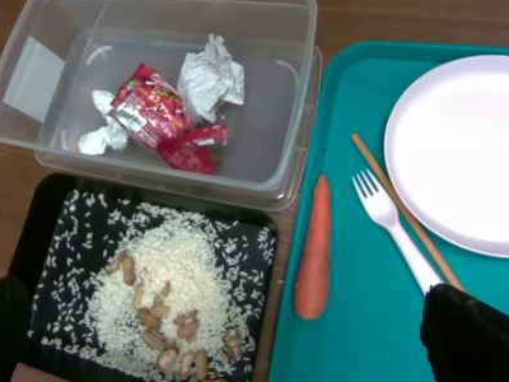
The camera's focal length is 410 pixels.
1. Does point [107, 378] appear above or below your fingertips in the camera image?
Below
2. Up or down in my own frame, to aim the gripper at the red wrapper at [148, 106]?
Down
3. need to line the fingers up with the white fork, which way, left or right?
right
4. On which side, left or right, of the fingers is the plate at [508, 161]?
right
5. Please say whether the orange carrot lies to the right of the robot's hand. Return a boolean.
True
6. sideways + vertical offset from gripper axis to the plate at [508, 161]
Right 25.3 cm, down 9.6 cm
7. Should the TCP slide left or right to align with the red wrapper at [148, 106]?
left
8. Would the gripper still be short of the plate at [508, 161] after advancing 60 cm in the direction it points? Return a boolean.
False
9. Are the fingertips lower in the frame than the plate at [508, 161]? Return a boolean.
True
